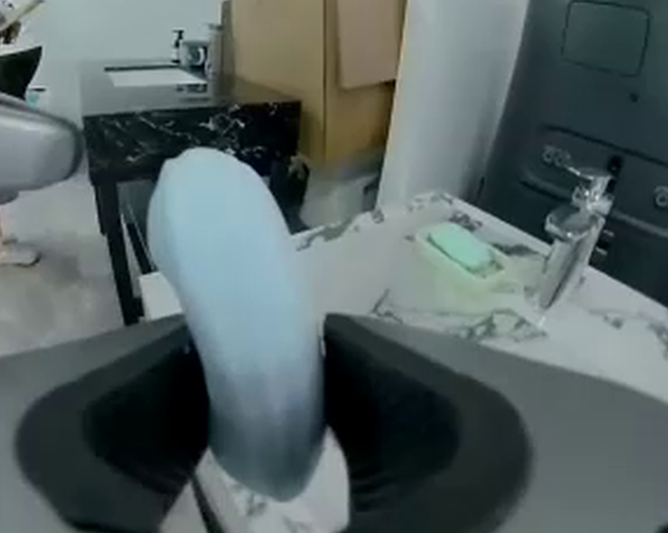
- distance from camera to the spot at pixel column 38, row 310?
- 1.136 m
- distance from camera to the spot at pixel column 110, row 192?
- 0.632 m
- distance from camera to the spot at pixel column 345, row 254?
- 0.431 m
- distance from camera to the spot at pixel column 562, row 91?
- 0.581 m
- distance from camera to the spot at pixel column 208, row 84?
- 0.834 m
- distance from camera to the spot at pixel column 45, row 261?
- 1.340 m
